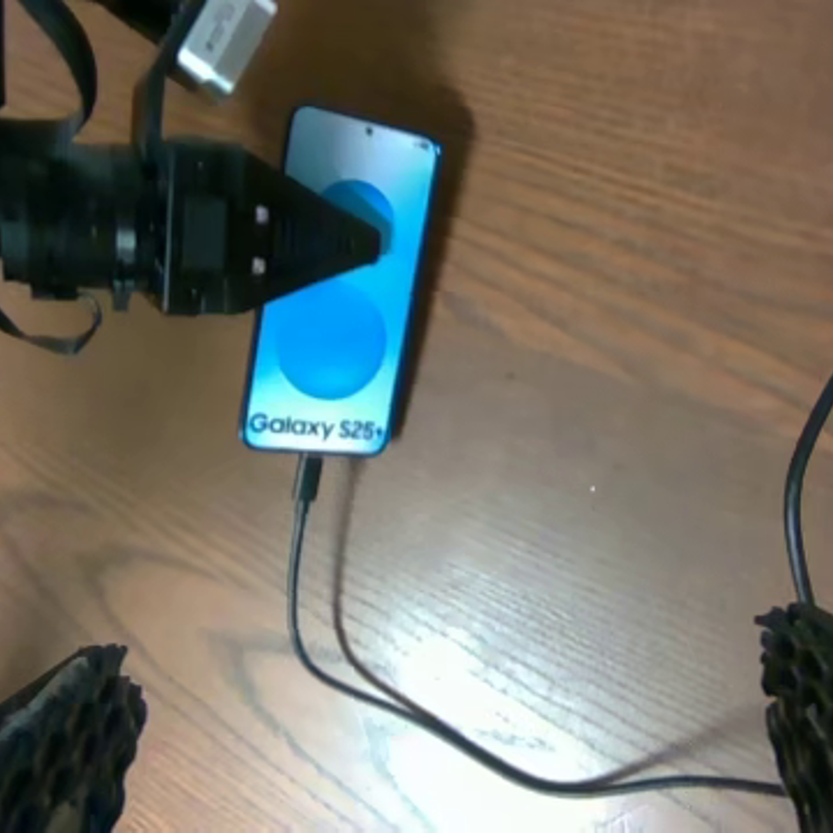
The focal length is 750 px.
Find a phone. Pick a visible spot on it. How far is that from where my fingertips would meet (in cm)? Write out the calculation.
Where the fingertips would meet: pixel (418, 688), depth ≈ 9.5 cm
Phone: pixel (332, 327), depth ≈ 35.5 cm
Ahead = object depth - fingertip depth = 35.5 - 9.5 = 26.0 cm
Right of the fingertips ≈ -4.1 cm
Down from the fingertips ≈ -7.5 cm
Distance = sqrt(ahead^2 + right^2 + down^2) = sqrt(26.0^2 + (-4.1)^2 + (-7.5)^2) = 27.4 cm
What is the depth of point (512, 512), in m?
0.37
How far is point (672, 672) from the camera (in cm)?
34.1
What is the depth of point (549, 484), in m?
0.36
